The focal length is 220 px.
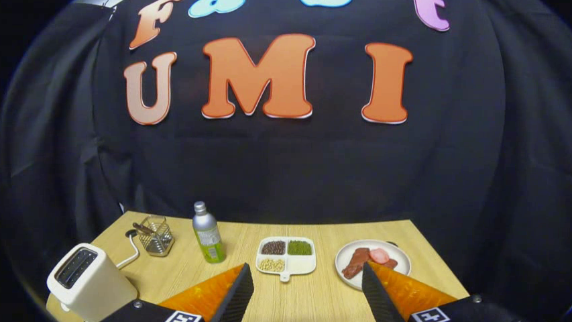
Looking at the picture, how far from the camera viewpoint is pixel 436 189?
66.1 centimetres

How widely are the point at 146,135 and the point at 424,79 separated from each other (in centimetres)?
104.8

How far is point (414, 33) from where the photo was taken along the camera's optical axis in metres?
0.523

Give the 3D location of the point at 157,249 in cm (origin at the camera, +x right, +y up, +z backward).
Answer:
(-37.0, -27.1, -49.7)

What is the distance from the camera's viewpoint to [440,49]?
526mm

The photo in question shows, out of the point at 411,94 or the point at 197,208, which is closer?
the point at 197,208

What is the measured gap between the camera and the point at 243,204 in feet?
2.557

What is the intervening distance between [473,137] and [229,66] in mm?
884

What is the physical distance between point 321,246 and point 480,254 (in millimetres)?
712

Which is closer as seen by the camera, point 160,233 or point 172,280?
point 172,280

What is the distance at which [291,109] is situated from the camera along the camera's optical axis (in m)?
0.660

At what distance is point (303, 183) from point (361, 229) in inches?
10.39

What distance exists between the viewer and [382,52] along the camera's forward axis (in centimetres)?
56.4

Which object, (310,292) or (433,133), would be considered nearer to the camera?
(310,292)

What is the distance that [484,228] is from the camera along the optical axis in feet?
1.893

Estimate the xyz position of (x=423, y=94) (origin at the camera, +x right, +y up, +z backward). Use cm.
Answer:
(44.2, 26.2, -59.2)

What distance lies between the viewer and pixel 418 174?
2.215ft
